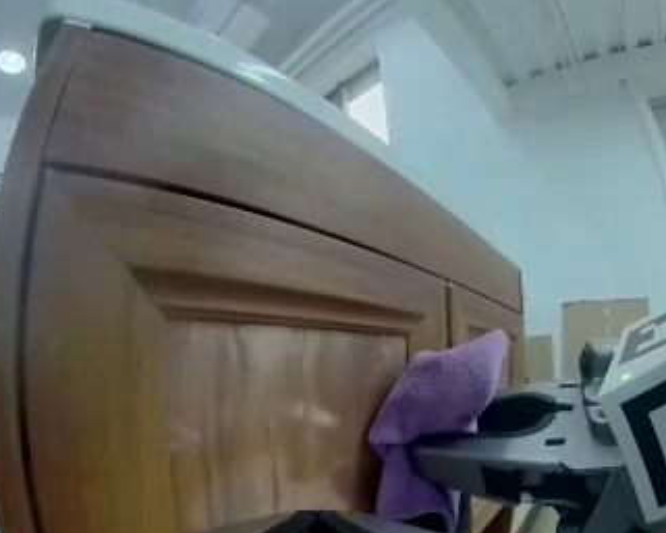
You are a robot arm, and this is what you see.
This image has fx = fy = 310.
i need the depth for the spot at pixel x=409, y=81
I need it in m. No need to be exact.

3.4

Can you tell if the spot at pixel x=424, y=156 is closer to the camera than the spot at pixel x=198, y=295? Reply YES or NO.

NO.

From this vantage point, how far off is the spot at pixel x=378, y=270? I need it in m. No need to be exact.

0.2

Could you estimate how far the spot at pixel x=573, y=237 is from the camera? I need it in m. No need to be exact.

2.1

From where this photo was taken, how far away is the spot at pixel x=409, y=75? I need it in m. No need to be exact.

3.4

how far between the spot at pixel x=573, y=237 and the spot at pixel x=198, y=295
I need it in m. No need to be exact.

2.7

what's the real distance the spot at pixel x=409, y=81 to the spot at pixel x=378, y=270
I need it in m. No need to be exact.

3.9

please estimate depth for the spot at pixel x=152, y=162
I need it in m. No need to be exact.

0.1

